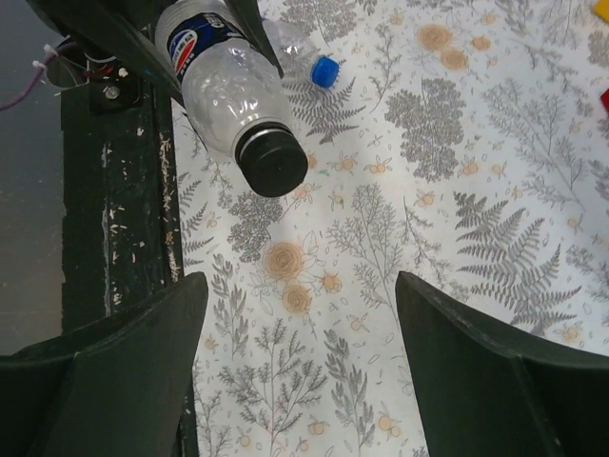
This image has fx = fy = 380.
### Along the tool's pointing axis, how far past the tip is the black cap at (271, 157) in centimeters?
approximately 4.7 centimetres

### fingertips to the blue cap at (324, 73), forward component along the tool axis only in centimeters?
approximately 31.0 centimetres

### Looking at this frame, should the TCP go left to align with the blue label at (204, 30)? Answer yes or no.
yes

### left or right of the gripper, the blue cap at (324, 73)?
right

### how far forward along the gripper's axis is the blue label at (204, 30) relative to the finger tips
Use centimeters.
approximately 12.8 centimetres

